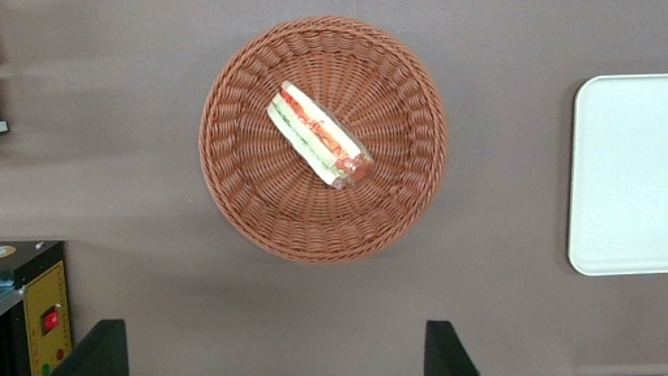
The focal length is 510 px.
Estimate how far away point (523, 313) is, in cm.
66.4
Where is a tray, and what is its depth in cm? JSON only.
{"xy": [651, 142], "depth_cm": 62.6}
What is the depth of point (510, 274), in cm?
65.5
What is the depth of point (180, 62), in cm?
60.6
